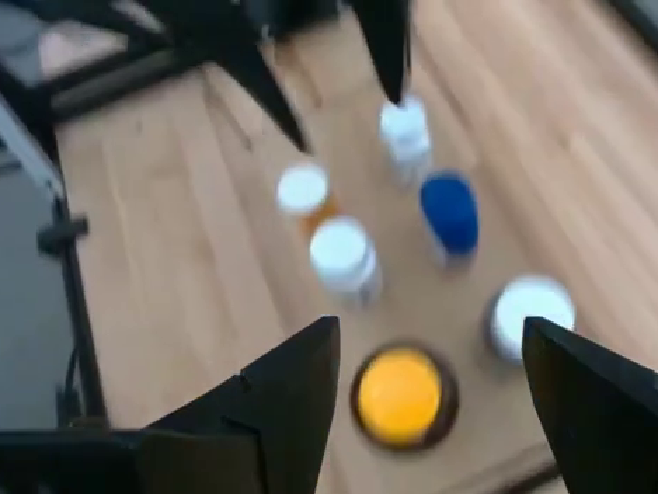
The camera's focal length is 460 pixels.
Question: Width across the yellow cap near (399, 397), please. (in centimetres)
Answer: 4.7 centimetres

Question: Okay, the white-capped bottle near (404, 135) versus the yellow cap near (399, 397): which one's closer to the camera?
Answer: The yellow cap

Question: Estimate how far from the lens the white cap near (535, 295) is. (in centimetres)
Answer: 29.3 centimetres

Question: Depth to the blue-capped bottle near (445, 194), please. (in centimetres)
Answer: 34.9 centimetres

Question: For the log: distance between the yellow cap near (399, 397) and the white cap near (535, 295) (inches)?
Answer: 4.3 inches

